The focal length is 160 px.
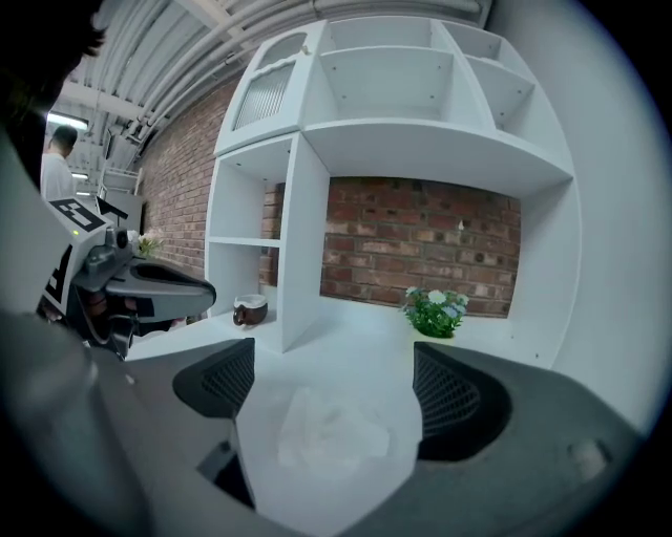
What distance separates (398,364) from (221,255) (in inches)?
22.34

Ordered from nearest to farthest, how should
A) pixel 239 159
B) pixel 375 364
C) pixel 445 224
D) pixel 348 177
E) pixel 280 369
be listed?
pixel 280 369, pixel 375 364, pixel 239 159, pixel 445 224, pixel 348 177

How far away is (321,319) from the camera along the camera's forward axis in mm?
527

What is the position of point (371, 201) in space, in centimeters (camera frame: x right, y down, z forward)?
(14.2, -23.3, 54.9)

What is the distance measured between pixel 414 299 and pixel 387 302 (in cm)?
20.6

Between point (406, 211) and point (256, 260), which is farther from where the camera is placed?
point (256, 260)

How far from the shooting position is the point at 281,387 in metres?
0.237

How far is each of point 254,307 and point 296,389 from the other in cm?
24.2

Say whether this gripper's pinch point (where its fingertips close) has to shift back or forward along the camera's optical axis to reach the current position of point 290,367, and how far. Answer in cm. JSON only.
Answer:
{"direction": "forward", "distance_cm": 18.5}

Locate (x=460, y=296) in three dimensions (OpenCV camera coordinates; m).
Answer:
(0.338, 0.082, 0.348)

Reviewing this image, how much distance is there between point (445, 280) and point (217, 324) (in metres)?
0.760

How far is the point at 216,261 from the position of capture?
0.411 m

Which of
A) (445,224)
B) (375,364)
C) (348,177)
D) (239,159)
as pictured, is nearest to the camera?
(375,364)

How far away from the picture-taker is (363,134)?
0.277 metres

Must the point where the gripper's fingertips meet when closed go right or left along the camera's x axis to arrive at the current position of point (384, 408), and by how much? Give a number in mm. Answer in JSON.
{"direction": "right", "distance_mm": 96}

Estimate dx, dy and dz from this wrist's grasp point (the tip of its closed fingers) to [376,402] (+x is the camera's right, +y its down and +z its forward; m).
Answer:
(0.084, 0.187, 0.114)

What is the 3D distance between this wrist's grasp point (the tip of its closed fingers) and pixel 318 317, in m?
0.456

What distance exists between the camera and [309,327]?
46.4cm

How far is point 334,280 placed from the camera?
2.009 ft

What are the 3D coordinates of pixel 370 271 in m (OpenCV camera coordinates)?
(0.139, 0.022, 0.572)

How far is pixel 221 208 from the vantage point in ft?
1.304

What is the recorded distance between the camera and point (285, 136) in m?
0.288

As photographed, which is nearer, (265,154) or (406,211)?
(265,154)

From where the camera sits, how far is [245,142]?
1.017 feet

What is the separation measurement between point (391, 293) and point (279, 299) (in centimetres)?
40.6

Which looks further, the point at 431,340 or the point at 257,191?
the point at 257,191

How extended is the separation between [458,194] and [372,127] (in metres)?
0.432
